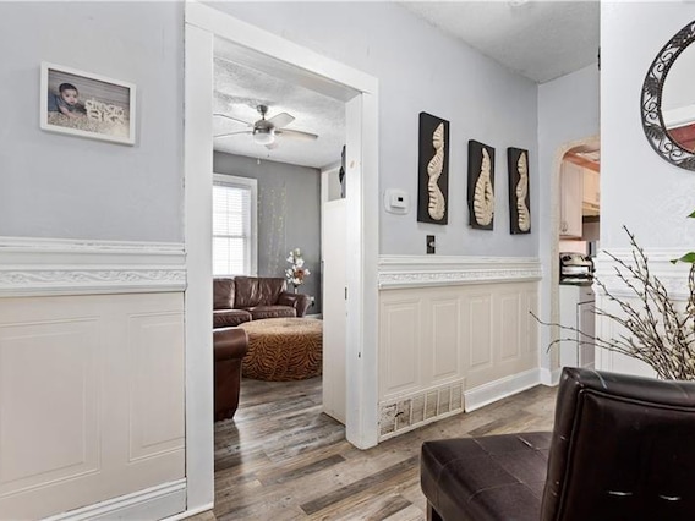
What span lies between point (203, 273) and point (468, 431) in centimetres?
201

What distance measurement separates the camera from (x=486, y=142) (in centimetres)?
306

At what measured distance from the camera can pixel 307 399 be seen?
304cm

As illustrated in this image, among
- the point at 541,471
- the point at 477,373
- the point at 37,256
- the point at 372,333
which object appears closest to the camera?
the point at 541,471

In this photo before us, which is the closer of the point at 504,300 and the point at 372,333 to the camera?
the point at 372,333

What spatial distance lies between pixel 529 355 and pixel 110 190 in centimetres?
347

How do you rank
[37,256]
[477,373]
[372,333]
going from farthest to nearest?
[477,373] > [372,333] > [37,256]

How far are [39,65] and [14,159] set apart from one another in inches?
14.4

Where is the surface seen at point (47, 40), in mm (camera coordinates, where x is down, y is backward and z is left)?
(-817, -1359, 1118)

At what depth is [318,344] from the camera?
361 cm

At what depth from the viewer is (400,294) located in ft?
8.12

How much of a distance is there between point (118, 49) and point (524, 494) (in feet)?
7.01

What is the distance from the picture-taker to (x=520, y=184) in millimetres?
3335

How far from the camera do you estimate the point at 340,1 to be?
216cm

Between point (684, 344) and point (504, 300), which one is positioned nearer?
point (684, 344)

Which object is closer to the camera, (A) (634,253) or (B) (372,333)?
(A) (634,253)

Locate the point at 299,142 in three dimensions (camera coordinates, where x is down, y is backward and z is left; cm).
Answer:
(-170, -527, 69)

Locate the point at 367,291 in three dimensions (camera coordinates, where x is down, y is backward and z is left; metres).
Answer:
(0.19, -2.28, -0.13)

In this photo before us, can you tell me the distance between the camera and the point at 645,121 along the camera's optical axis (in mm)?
1518

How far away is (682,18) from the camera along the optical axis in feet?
4.67

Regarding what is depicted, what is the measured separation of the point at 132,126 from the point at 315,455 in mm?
1948

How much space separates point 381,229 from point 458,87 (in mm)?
1391

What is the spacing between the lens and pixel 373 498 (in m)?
1.77
